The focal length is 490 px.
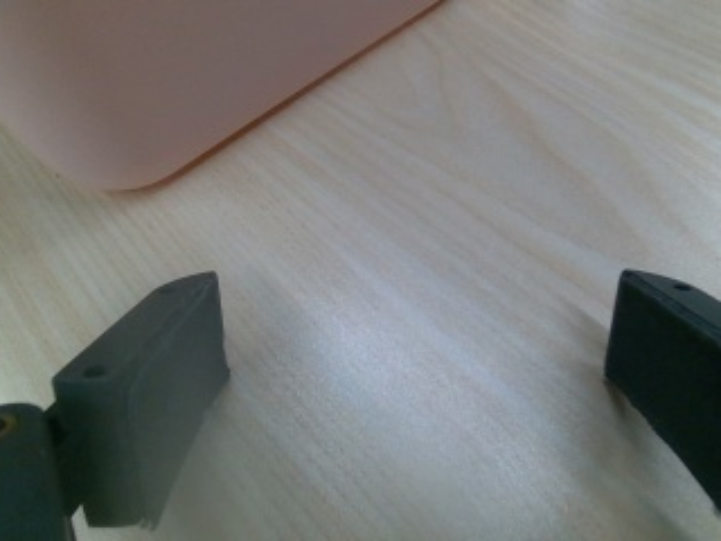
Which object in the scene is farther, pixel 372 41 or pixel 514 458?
pixel 372 41

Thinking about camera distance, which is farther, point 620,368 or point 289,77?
point 289,77

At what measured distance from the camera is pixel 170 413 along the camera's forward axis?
7.2cm

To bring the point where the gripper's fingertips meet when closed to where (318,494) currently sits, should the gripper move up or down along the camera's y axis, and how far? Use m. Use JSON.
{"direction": "down", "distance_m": 0.034}

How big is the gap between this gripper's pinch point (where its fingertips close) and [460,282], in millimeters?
13

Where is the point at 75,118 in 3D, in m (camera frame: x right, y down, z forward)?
(-0.059, -0.032, 0.102)

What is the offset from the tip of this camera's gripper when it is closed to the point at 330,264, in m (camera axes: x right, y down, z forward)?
(-0.019, -0.010, 0.004)

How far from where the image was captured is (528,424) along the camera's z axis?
0.097m

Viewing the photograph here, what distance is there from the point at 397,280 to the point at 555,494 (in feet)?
0.176

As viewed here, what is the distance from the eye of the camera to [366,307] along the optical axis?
11.0 centimetres

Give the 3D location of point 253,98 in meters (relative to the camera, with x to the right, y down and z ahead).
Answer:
(-0.028, -0.045, 0.127)

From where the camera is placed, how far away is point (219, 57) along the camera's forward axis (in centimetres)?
11.2

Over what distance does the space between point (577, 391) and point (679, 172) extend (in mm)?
69

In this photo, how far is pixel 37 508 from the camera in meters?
0.048

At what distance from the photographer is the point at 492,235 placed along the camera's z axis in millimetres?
118

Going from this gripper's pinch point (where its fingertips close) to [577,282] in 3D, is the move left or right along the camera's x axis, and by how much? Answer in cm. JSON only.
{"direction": "right", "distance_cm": 3.9}

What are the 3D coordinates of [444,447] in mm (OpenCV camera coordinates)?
(17, 35, 95)

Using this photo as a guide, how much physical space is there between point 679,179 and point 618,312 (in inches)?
2.45

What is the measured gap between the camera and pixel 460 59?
14.9cm

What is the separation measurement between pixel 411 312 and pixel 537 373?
0.030 meters

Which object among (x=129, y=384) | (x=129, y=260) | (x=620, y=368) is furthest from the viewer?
(x=129, y=260)

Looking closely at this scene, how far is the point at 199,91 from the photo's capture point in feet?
0.374

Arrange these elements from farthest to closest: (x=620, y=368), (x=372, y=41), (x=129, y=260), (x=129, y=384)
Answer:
(x=372, y=41) > (x=129, y=260) > (x=620, y=368) > (x=129, y=384)

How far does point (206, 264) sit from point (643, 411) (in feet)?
0.313

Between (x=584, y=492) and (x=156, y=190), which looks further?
(x=156, y=190)

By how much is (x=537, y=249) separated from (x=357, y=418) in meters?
0.058

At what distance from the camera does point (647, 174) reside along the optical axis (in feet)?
0.413
